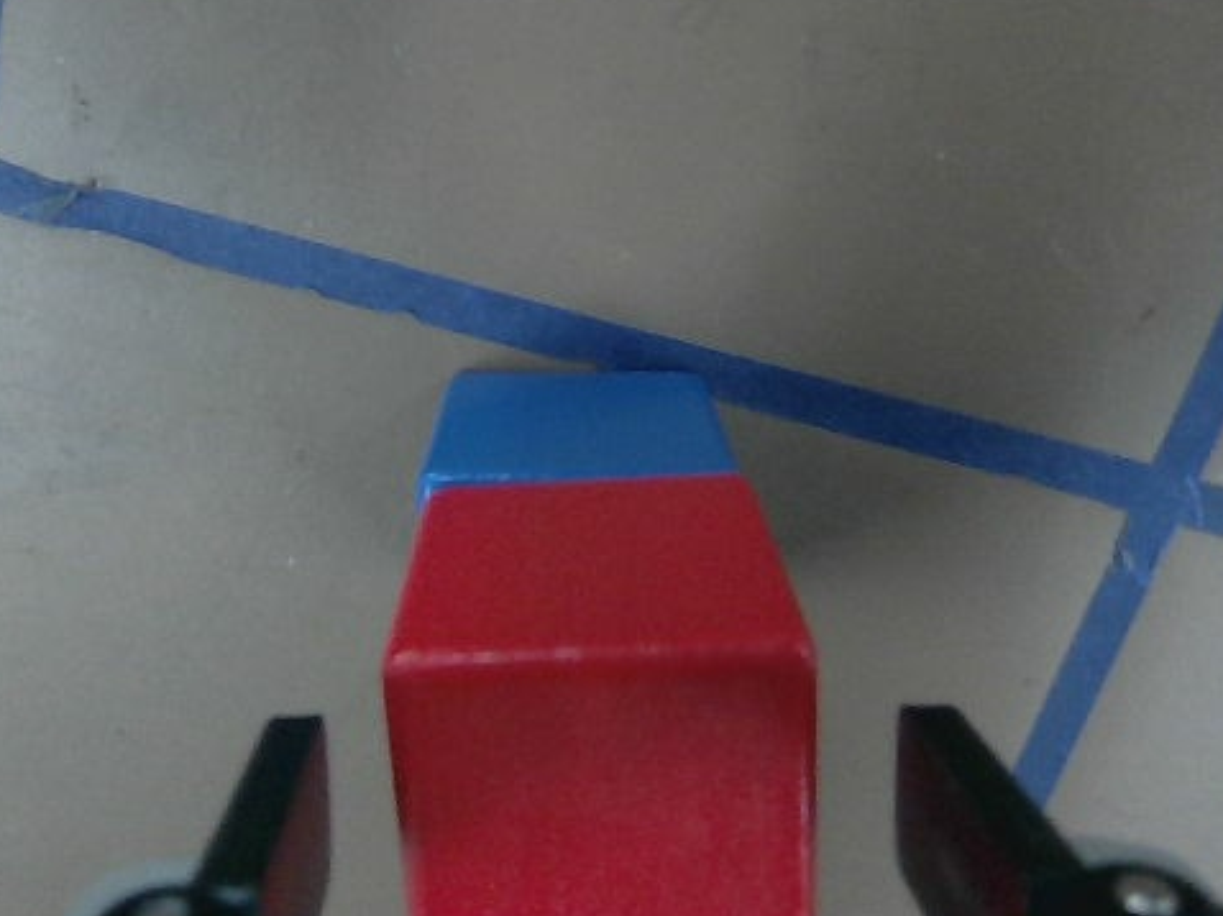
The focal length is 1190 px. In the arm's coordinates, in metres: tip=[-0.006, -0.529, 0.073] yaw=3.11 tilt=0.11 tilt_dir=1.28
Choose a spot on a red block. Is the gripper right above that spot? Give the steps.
Red block: at (602, 661)
Going straight down, the gripper lands at: (607, 758)
Gap right in the image ~ -0.002 m
Gap up in the image ~ 0.026 m
Image right, in the arm's axes = (cos(yaw), sin(yaw)) = (cos(3.11), sin(3.11)) = (-1.000, 0.032)
Image up, in the arm's axes = (-sin(yaw), cos(yaw)) = (-0.032, -1.000)
Move = gap right * image right + gap up * image up = -0.002 * (-1.000, 0.032) + 0.026 * (-0.032, -1.000) = (0.001, -0.026) m
New position = tip + move = (-0.006, -0.529) + (0.001, -0.026) = (-0.005, -0.555) m
Distance to move = sqrt(0.001**2 + (-0.026)**2) = 0.026 m
Lined up (within 0.02 m)? 0.026 >= 0.02, so no
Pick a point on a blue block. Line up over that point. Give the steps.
Blue block: at (510, 426)
Going straight down, the gripper lands at: (607, 758)
Gap right in the image ~ -0.014 m
Gap up in the image ~ 0.033 m
Image right, in the arm's axes = (cos(yaw), sin(yaw)) = (cos(3.11), sin(3.11)) = (-1.000, 0.032)
Image up, in the arm's axes = (-sin(yaw), cos(yaw)) = (-0.032, -1.000)
Move = gap right * image right + gap up * image up = -0.014 * (-1.000, 0.032) + 0.033 * (-0.032, -1.000) = (0.013, -0.033) m
New position = tip + move = (-0.006, -0.529) + (0.013, -0.033) = (0.007, -0.562) m
Distance to move = sqrt(0.013**2 + (-0.033)**2) = 0.035 m
Already lined up (within 0.02 m)? 0.035 >= 0.02, so no
